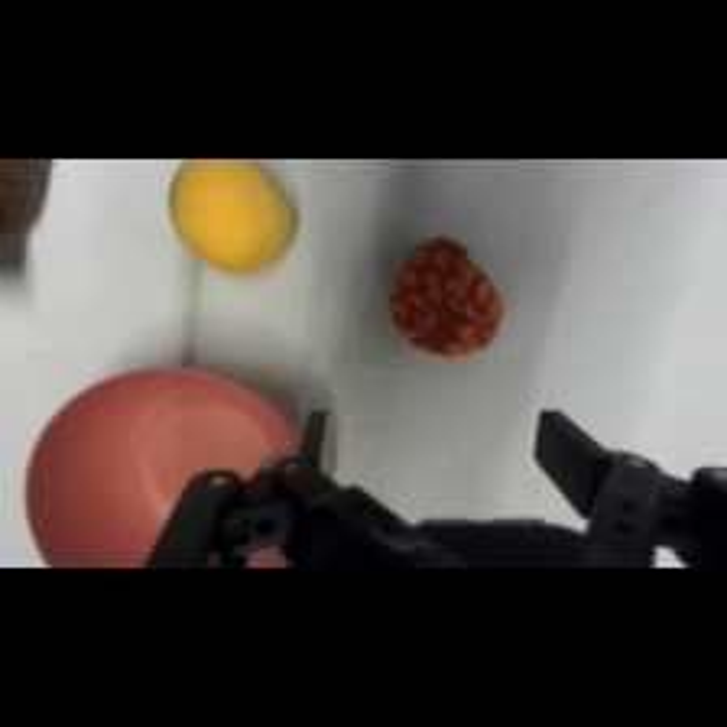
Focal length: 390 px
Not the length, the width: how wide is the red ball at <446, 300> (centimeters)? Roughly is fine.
6 centimeters

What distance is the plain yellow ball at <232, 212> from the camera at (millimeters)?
203 millimeters

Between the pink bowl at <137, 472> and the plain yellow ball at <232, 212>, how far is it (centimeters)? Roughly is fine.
20 centimeters

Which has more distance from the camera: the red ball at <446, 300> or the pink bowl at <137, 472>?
the pink bowl

